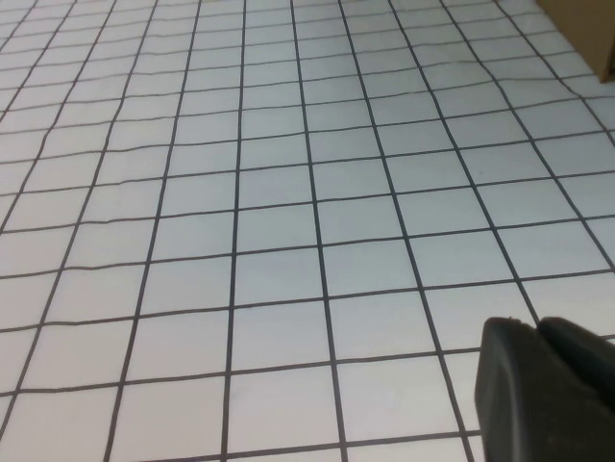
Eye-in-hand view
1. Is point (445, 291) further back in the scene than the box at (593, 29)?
no
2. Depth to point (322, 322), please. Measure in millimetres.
~274 millimetres
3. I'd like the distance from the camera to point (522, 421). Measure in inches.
~3 inches
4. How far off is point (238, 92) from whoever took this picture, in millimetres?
~450 millimetres
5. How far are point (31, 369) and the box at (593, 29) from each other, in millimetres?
~413 millimetres
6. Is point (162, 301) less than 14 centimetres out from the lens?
no
